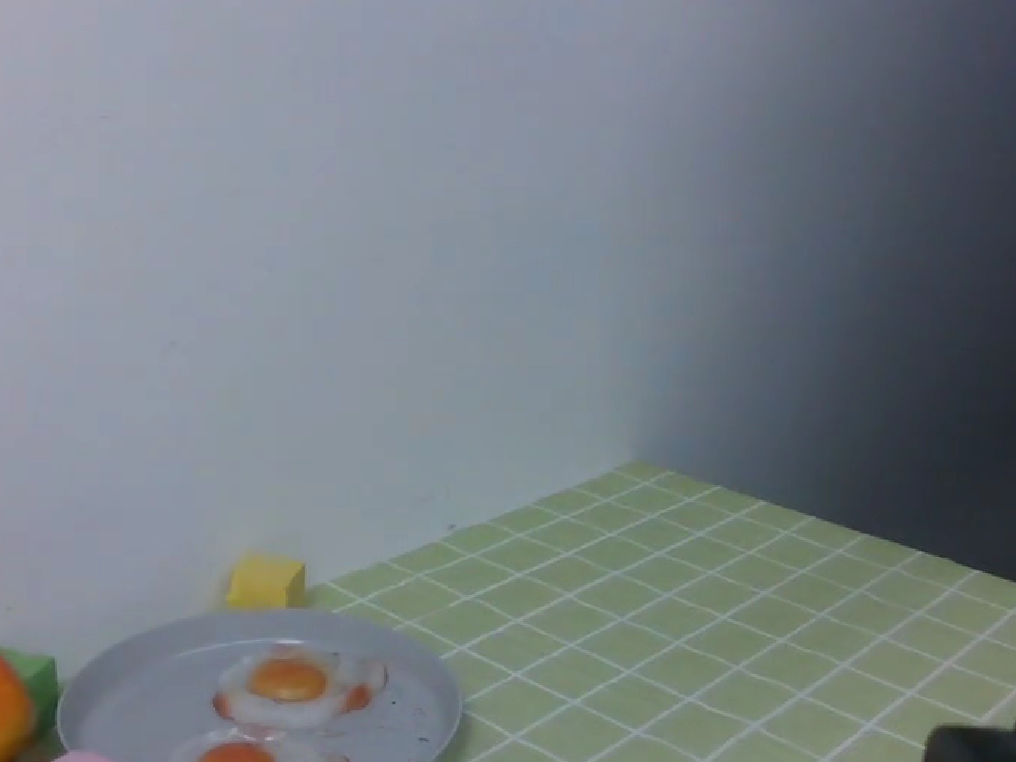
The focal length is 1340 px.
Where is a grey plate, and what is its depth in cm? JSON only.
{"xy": [131, 712], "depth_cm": 67.9}
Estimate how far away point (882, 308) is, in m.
1.261
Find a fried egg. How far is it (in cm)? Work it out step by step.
Pixel: (291, 685)
Edge pixels: (219, 677), (372, 696)
Size in the image = sqrt((372 - 219)**2 + (696 - 677)**2) = 154 px
Real size ~ 8.2 cm
Distance from the camera = focal length * real size / size in the image = 1340 * 8.2 / 154 = 71.4 cm
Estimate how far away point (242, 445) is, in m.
0.737
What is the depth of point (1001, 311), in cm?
147.7
